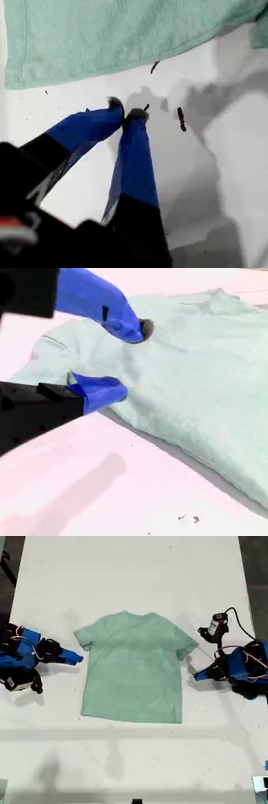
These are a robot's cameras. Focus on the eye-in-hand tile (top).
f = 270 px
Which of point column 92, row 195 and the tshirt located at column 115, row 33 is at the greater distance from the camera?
point column 92, row 195
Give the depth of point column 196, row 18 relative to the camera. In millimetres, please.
~166 mm
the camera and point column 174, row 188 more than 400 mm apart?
no
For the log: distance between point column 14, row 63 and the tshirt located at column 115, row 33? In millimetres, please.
~104 mm
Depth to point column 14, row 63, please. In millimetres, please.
~238 mm
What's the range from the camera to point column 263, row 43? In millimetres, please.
~150 mm
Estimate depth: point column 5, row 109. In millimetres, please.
~254 mm
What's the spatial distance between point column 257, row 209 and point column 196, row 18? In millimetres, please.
~121 mm
